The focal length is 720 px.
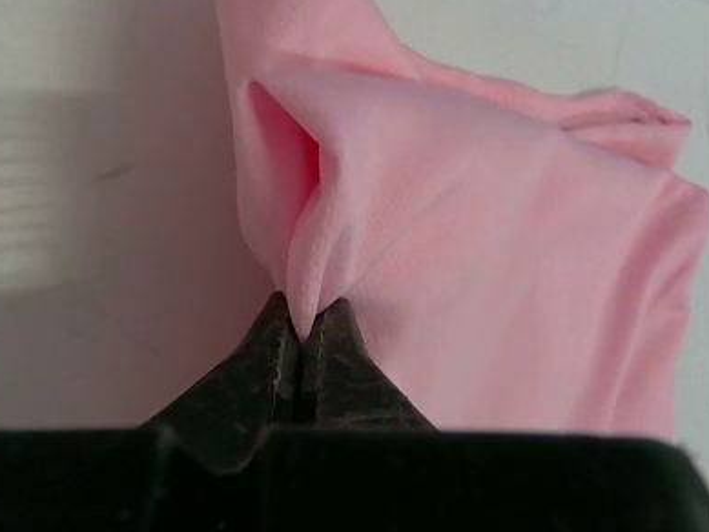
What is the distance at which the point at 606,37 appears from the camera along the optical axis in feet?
1.01

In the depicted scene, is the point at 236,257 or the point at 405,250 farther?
the point at 236,257

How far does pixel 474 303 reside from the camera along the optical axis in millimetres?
198

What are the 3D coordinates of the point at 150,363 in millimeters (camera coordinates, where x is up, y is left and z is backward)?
(-25, 52, -183)

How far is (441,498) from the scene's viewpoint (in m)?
0.03

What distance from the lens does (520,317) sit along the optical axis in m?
0.22

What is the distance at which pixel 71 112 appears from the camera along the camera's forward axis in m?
0.17

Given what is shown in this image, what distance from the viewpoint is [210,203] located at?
19.1 cm

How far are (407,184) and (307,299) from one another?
4.6 centimetres

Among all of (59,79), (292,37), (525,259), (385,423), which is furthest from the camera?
(525,259)

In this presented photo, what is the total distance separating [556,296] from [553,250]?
1.6 cm

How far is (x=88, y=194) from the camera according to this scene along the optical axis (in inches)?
6.71

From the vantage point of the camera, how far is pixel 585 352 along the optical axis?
265mm

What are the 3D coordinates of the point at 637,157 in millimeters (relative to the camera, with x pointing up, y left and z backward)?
(44, -115, -291)

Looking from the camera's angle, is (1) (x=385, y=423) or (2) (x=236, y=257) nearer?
(1) (x=385, y=423)

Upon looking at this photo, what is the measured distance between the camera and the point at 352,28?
0.15 m

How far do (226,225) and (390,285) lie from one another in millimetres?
56

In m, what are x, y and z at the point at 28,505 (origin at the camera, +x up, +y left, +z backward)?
(-0.011, 0.015, -0.033)

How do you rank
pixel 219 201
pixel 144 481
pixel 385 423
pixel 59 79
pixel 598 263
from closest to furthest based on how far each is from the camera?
pixel 144 481 → pixel 385 423 → pixel 59 79 → pixel 219 201 → pixel 598 263

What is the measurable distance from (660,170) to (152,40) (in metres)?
0.22

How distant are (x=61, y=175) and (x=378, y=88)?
0.256 ft

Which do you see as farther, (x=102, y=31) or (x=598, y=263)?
(x=598, y=263)

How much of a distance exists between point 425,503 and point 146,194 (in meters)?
0.16
